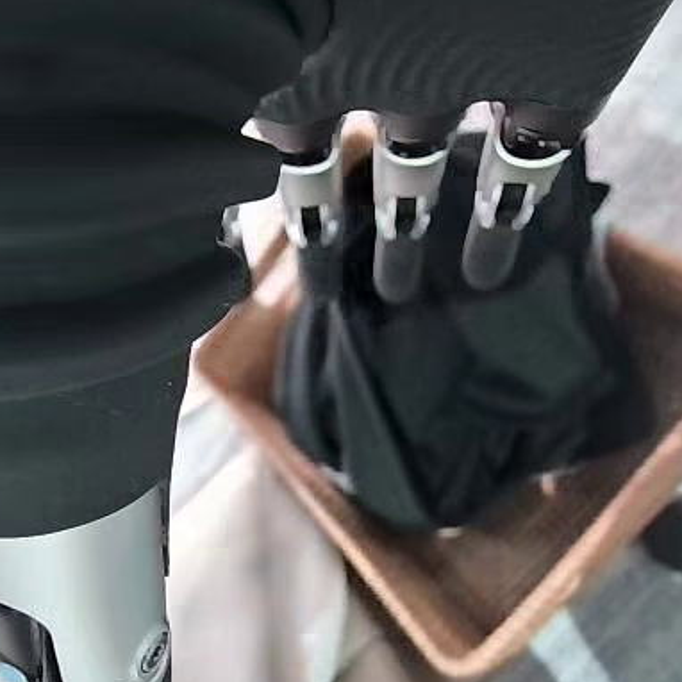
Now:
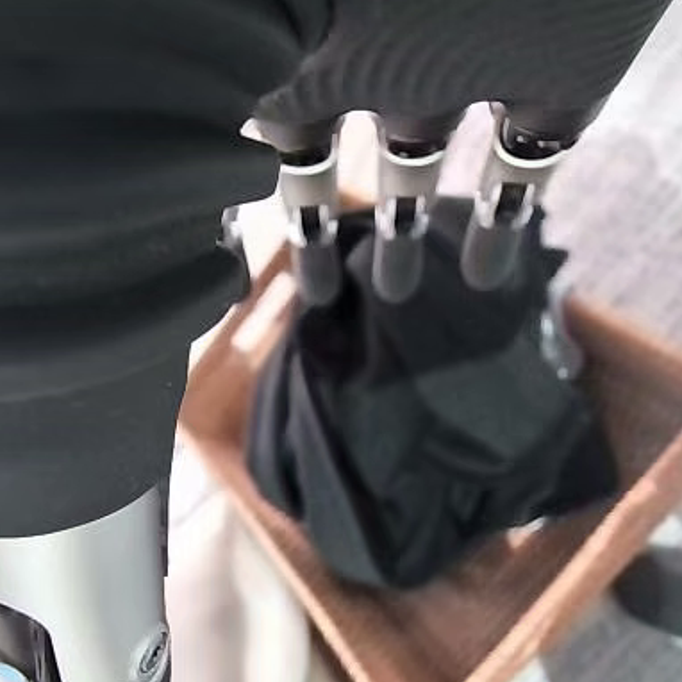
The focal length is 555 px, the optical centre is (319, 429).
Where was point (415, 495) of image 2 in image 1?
[453, 438]
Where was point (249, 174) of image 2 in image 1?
on the gripper
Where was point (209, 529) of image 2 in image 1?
[242, 477]
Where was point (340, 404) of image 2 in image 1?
[379, 344]
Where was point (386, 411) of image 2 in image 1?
[426, 351]
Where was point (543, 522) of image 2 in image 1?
[577, 467]
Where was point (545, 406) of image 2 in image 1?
[588, 343]
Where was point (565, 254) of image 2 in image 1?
[607, 188]
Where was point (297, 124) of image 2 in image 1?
on the gripper
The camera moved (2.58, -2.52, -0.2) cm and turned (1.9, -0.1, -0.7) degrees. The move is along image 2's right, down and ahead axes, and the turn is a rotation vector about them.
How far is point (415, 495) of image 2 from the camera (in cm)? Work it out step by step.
Match in image 1: (453, 438)
Lens distortion: small
With the camera's turn undone = (453, 438) rotated by (-1.9, 0.1, 0.7) degrees = (454, 458)
Parallax in x = 454 − 415 = 39 px
Pixels from centre = 454 − 319 = 135 px
Depth = (focal length × move right − pixels from centre × move ahead) / parallax = (555 × 2.58 − 135 × (-0.2)) / 39 = (1431.9 − (-27)) / 39 = 1458.9 / 39 = 37.4 cm
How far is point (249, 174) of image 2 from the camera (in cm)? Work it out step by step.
Match in image 1: it moves with the camera, so can't triangulate
Depth by eye ≈ 6.2 cm
